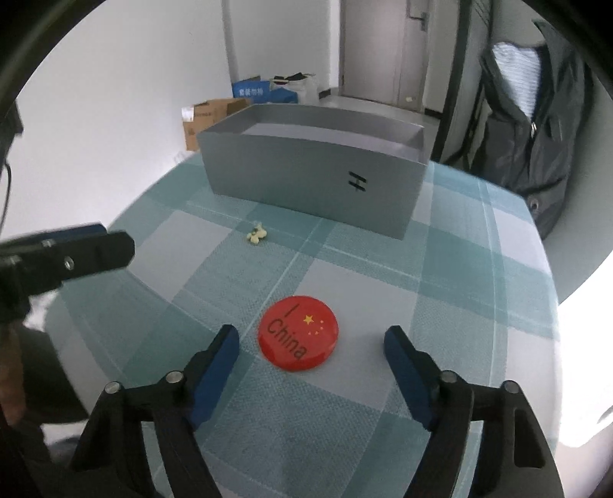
For a grab at the centre of this view, which way should the robot correct to get the teal plaid cloth near [467, 284], left or right? Answer: right
If the arm reached for the image centre instead of the teal plaid cloth near [467, 284], which way would it be off from the teal plaid cloth near [467, 284], left or right? Answer: left
